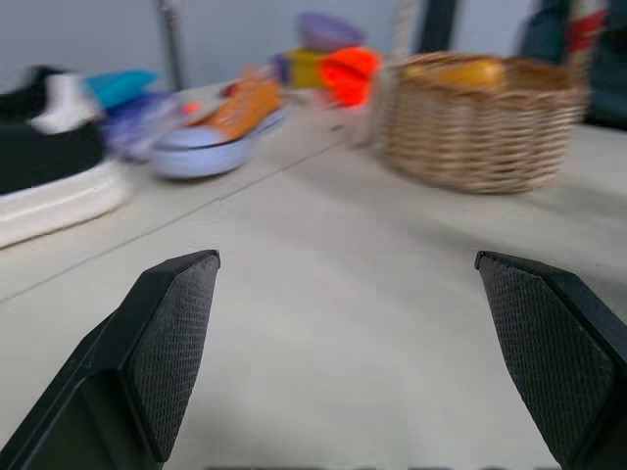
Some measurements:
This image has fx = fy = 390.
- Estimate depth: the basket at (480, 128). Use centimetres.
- 34.0 centimetres.
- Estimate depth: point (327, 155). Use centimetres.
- 45.3 centimetres.
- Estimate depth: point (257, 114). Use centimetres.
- 47.0 centimetres.
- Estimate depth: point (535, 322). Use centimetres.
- 7.6 centimetres.
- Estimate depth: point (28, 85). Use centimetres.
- 29.1 centimetres.
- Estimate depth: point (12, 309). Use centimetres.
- 23.0 centimetres.
